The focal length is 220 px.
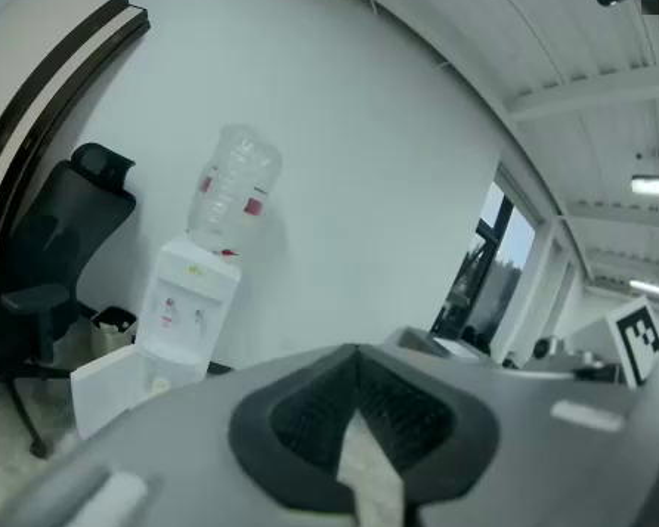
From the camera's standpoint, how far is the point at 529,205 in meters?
2.287

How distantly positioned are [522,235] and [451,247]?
1.978 metres

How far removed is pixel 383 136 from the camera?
123.9cm

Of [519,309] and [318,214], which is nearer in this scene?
[318,214]

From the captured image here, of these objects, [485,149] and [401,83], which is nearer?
[401,83]

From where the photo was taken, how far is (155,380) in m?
0.838

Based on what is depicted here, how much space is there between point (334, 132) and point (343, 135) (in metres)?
0.057

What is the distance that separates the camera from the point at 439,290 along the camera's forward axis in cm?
172.4

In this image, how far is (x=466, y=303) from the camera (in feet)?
7.849

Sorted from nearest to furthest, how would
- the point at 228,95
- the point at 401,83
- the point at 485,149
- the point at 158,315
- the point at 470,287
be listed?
the point at 158,315, the point at 228,95, the point at 401,83, the point at 485,149, the point at 470,287

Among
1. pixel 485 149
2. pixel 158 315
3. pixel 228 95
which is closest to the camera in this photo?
pixel 158 315

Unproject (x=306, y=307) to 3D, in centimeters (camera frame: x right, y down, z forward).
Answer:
(-14.0, 27.2, 135.9)

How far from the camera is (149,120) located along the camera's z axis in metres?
0.828

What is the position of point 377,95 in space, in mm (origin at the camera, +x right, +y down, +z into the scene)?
(296, -1064, 1155)

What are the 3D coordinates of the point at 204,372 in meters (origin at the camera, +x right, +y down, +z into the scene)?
(-0.501, 0.446, 0.805)

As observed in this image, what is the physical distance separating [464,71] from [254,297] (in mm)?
2192

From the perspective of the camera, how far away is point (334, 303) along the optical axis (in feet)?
4.641

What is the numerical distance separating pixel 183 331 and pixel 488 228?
285.5cm

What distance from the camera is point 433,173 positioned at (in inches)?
56.27

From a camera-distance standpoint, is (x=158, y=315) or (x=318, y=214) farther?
(x=318, y=214)

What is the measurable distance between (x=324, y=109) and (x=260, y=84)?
38.0cm

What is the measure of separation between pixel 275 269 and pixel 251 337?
1.464 feet

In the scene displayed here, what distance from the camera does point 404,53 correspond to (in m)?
1.117
